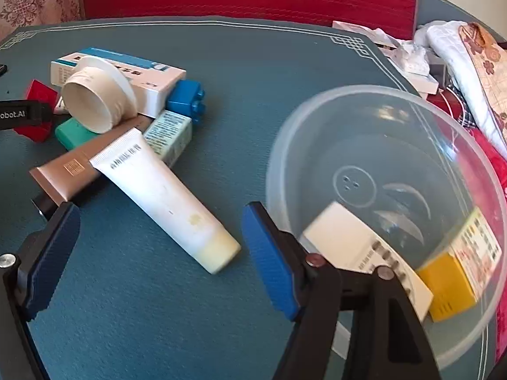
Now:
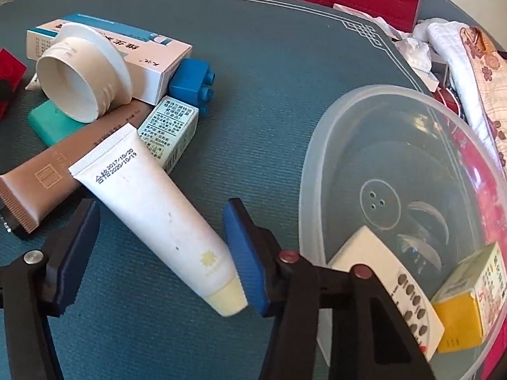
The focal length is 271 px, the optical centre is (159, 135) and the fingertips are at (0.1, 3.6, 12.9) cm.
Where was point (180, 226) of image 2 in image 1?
[172, 194]
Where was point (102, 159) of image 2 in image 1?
[114, 152]
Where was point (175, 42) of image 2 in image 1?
[172, 68]
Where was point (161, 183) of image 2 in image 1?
[159, 168]
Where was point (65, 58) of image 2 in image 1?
[85, 83]
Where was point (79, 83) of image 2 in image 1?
[96, 102]
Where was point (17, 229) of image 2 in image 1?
[48, 211]
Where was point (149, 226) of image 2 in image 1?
[150, 198]
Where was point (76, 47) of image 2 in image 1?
[93, 74]
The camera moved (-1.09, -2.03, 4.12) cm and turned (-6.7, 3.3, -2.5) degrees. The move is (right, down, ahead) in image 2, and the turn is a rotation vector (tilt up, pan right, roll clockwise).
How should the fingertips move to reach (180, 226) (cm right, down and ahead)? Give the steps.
Same point in image 1: (172, 194)
Lens distortion: small
With the camera's turn undone = (172, 194) rotated by (6.7, -3.3, 2.5) degrees = (154, 162)
Shift in y = 162 − 226 = -64 px
Pixels from centre = 162 − 135 = 27 px
Depth = (focal length × move down − pixels from centre × move ahead) ÷ shift = (271 × (-2.03) − 27 × 4.12) ÷ (-64) = (-550.13 − 111.24) ÷ (-64) = -661.37 ÷ (-64) = 10.3 cm
Right of the camera = (x − centre x) × depth ÷ focal length = (180 − 159) × 10.3 ÷ 271 = 0.8 cm
Down from the camera = (y − centre y) × depth ÷ focal length = (226 − 135) × 10.3 ÷ 271 = 3.5 cm
Offset = (right, down, depth) − fingertips = (0.8, 3.5, 10.3) − (0.1, 3.6, 12.9) = (0.7, -0.1, -2.6) cm
Between the fingers? maybe
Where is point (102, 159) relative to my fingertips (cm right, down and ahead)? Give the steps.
Same point in image 1: (114, 152)
Lens distortion: small
With the camera's turn undone = (114, 152) rotated by (6.7, -3.3, 2.5) degrees = (98, 118)
Shift in y = 118 − 159 = -41 px
Pixels from centre = 118 − 135 = -17 px
Depth = (focal length × move down − pixels from centre × move ahead) ÷ shift = (271 × (-2.03) − (-17) × 4.12) ÷ (-41) = (-550.13 − (-70.04)) ÷ (-41) = -480.09 ÷ (-41) = 11.7 cm
Right of the camera = (x − centre x) × depth ÷ focal length = (102 − 159) × 11.7 ÷ 271 = -2.5 cm
Down from the camera = (y − centre y) × depth ÷ focal length = (159 − 135) × 11.7 ÷ 271 = 1.0 cm
Offset = (right, down, depth) − fingertips = (-2.5, 1.0, 11.7) − (0.1, 3.6, 12.9) = (-2.6, -2.6, -1.2) cm
Between the fingers? no
